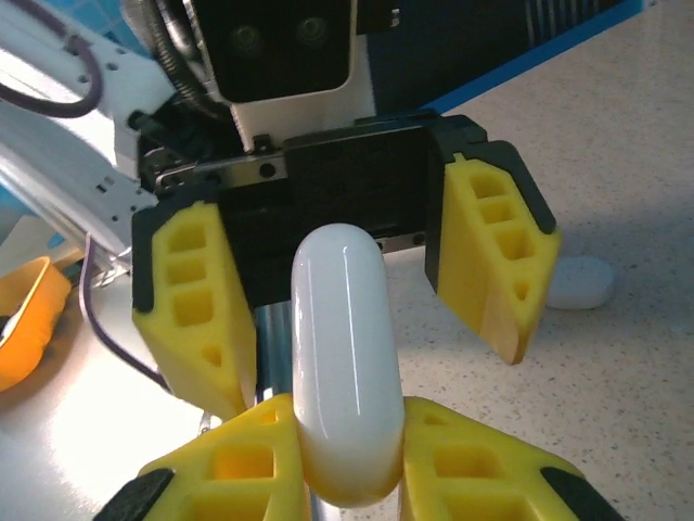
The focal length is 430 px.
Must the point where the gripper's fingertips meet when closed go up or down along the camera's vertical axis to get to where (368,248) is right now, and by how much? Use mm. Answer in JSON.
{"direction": "up", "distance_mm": 38}

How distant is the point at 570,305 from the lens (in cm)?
34.3

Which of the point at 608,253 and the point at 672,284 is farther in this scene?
the point at 608,253

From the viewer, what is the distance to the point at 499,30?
2.207ft

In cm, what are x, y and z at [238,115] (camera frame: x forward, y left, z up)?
(15.3, 4.0, 5.4)

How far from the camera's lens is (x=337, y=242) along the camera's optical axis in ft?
0.31

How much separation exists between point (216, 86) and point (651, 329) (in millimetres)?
340

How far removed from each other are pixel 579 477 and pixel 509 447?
1.1 centimetres

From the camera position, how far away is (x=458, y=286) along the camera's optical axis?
14.2 cm

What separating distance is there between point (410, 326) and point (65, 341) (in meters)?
0.56

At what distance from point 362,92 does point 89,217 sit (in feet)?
1.01

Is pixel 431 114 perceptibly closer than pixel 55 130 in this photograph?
Yes

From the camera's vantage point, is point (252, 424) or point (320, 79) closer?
point (252, 424)

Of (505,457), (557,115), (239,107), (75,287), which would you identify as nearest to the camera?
(505,457)

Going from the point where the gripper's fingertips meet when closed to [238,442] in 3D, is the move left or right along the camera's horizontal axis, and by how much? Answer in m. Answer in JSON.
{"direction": "left", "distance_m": 0.020}

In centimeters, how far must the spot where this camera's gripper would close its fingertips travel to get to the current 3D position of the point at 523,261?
6.4

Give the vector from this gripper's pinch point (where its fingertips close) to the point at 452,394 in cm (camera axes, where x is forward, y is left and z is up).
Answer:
(24.8, -8.3, -7.0)

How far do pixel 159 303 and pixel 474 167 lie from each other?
0.10 m

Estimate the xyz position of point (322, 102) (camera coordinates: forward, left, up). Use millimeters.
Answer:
(156, 10, 60)

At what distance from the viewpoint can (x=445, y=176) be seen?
14.0 centimetres

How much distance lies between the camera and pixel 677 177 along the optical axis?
396mm

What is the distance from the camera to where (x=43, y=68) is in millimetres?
263

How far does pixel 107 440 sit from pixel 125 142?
364 mm

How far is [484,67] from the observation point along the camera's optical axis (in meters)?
0.70

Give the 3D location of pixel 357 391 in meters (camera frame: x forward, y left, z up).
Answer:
(0.078, -0.002, -0.023)

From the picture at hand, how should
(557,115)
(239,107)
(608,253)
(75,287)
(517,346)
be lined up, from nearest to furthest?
(517,346)
(239,107)
(608,253)
(557,115)
(75,287)

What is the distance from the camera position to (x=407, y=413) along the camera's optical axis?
0.08 m
